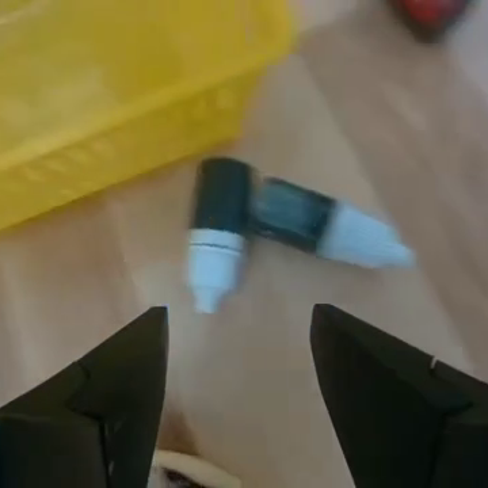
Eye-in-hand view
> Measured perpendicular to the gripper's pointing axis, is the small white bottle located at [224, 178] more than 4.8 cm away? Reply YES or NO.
NO.
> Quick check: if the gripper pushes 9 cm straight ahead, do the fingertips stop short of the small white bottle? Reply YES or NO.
NO.
